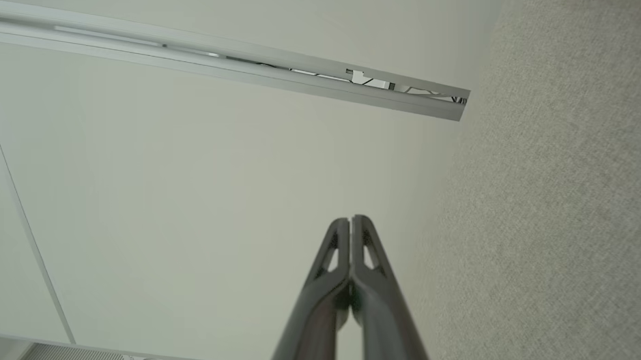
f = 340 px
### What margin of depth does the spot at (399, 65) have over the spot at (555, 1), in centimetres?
44.5 centimetres

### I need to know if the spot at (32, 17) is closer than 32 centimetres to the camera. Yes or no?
no

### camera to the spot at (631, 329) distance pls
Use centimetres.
13.8 centimetres

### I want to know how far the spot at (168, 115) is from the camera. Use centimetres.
76.9 centimetres

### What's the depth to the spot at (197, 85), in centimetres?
73.7 centimetres

